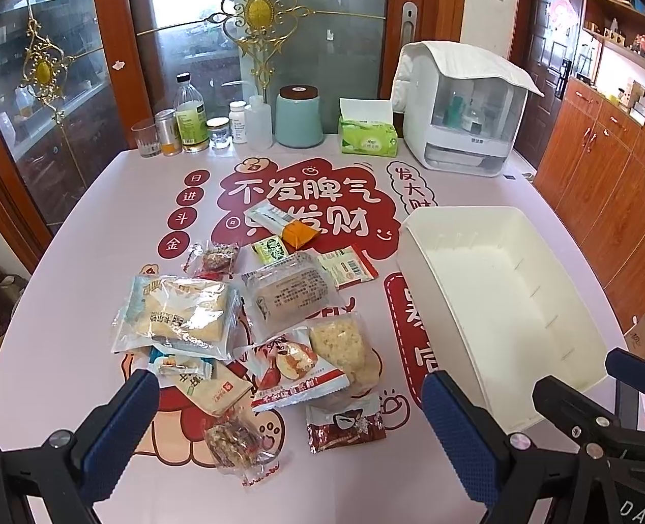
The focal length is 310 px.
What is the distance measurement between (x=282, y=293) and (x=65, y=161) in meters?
0.97

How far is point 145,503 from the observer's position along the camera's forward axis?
0.702 feet

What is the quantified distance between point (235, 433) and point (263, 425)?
0.04 m

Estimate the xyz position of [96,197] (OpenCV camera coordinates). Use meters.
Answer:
(-0.501, -0.158, 0.562)

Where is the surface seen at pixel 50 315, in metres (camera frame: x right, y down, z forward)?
(-0.430, 0.078, 0.353)

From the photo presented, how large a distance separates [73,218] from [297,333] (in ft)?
1.84

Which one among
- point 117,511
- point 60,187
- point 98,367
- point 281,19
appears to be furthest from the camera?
point 60,187

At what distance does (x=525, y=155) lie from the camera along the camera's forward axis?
2534 millimetres

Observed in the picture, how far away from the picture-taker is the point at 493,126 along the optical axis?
0.59m

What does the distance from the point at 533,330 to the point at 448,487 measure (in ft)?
0.88

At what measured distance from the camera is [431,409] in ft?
0.33

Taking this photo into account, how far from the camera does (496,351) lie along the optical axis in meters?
0.37

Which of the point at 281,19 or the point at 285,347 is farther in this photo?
the point at 281,19

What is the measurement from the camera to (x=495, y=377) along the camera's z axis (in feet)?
1.13

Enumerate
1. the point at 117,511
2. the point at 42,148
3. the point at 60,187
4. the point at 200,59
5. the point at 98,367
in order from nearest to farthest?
the point at 117,511
the point at 98,367
the point at 200,59
the point at 42,148
the point at 60,187

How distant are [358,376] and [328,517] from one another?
0.16m

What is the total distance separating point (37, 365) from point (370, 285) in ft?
1.68

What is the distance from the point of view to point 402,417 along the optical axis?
1.025ft

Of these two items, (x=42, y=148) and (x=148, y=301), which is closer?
(x=148, y=301)

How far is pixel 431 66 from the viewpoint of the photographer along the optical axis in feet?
1.67

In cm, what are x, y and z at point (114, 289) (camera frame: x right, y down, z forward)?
(-31.6, 3.7, 39.9)

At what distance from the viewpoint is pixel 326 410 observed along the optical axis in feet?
0.97
